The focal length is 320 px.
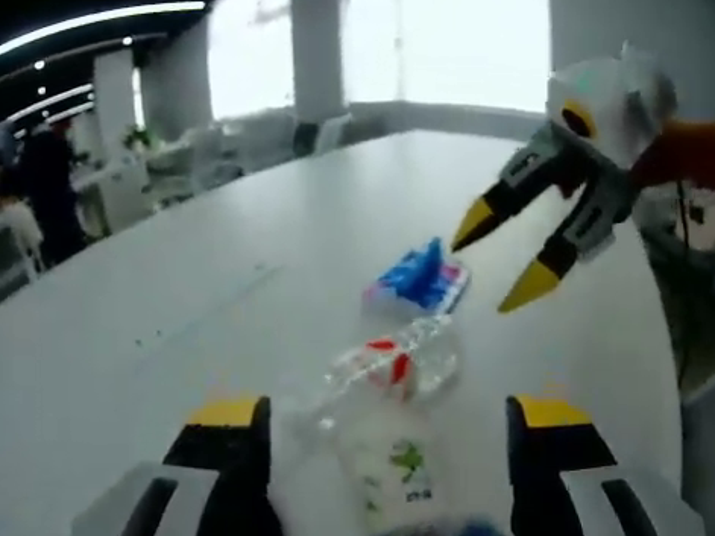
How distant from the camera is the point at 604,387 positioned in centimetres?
23.6

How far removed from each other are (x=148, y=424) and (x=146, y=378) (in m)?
0.069

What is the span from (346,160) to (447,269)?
836 mm

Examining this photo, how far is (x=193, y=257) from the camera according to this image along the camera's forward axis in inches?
21.70

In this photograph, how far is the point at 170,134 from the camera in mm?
4571

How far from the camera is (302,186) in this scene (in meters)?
0.892

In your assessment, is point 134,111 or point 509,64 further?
point 134,111

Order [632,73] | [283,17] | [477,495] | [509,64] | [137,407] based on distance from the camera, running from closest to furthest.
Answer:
[632,73], [477,495], [137,407], [509,64], [283,17]

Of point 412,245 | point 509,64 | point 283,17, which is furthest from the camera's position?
point 283,17

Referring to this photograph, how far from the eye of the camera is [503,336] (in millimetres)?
327

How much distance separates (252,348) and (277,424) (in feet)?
0.356

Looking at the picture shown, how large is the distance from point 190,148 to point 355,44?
1729mm

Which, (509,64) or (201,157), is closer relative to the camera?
(509,64)

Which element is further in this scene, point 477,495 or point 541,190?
point 541,190

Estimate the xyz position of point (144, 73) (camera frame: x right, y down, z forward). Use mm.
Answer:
(-4218, -3671, 4352)

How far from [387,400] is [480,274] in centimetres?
27.6

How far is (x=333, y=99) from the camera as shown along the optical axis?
105.76 inches

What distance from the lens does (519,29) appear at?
1.553 metres

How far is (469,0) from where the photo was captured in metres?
1.632

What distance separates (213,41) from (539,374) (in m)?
4.818

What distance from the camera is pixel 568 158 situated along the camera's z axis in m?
0.190

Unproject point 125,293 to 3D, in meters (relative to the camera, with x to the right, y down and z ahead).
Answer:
(-0.410, 0.046, 0.457)

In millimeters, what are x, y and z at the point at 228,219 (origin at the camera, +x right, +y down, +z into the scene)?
(-303, -112, 705)
